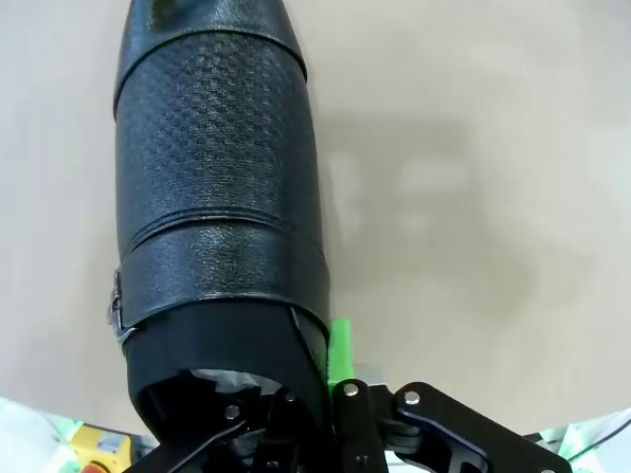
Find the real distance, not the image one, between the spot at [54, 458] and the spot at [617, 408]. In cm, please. 60.6
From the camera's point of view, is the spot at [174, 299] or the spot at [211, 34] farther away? spot at [211, 34]
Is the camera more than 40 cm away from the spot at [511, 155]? No.
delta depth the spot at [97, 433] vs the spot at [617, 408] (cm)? 15.4
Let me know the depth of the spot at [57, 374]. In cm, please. 21.0
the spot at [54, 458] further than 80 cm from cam No.
